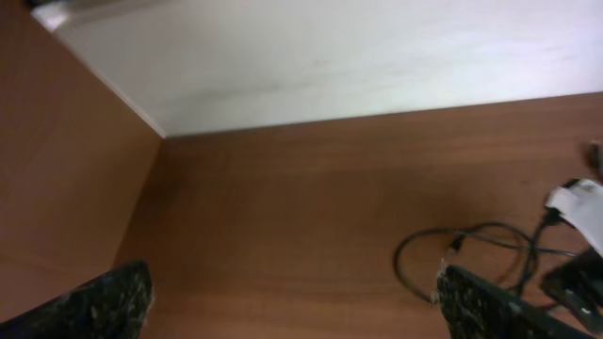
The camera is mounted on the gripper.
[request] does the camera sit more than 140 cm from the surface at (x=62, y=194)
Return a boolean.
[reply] False
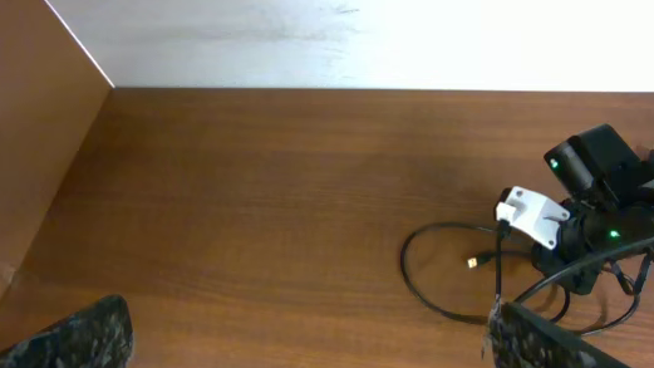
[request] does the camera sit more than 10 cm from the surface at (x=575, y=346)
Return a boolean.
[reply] False
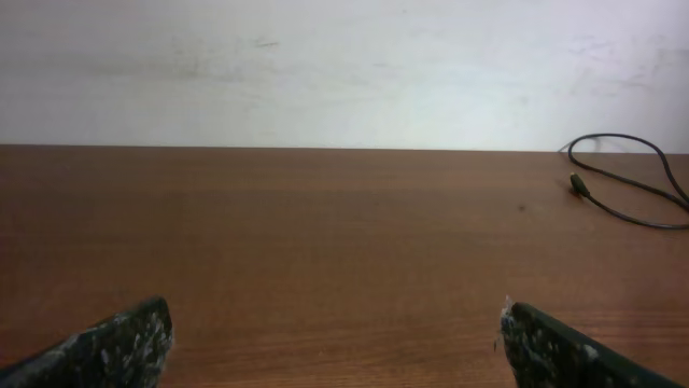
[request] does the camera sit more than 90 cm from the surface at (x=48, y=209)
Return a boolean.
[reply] False
